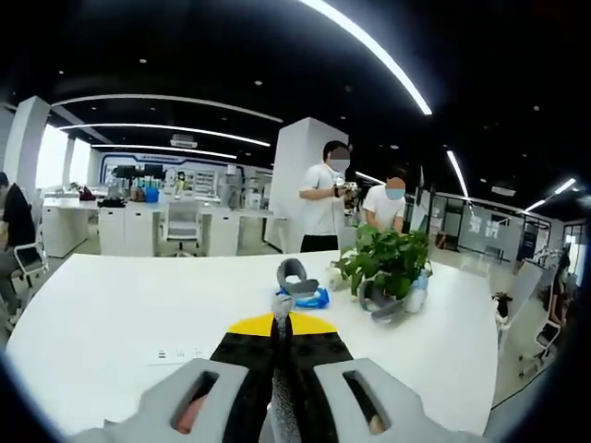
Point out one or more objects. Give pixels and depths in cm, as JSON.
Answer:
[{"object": "potted plant", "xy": [388, 262], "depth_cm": 59.1}]

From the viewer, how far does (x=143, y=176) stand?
14.398 ft

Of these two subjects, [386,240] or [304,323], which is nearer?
[304,323]

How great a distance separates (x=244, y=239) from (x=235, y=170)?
2.925 meters

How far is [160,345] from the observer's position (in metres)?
0.294

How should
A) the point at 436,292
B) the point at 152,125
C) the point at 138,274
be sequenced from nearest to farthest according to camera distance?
1. the point at 138,274
2. the point at 436,292
3. the point at 152,125

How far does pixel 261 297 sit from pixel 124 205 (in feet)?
8.377

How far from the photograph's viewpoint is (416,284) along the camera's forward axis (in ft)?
1.809

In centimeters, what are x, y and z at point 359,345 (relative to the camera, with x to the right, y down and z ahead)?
(18.2, 31.1, 41.0)

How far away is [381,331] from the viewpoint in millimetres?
466

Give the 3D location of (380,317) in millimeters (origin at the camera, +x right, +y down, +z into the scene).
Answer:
(284, 285, 509)

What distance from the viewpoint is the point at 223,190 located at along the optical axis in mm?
3423

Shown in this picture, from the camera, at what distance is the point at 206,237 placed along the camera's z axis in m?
2.575

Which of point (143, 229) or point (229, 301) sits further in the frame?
point (143, 229)

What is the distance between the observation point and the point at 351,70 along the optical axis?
189.2 cm

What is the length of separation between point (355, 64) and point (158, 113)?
422.4cm

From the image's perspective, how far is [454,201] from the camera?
506.3 cm

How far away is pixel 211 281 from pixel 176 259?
257 mm
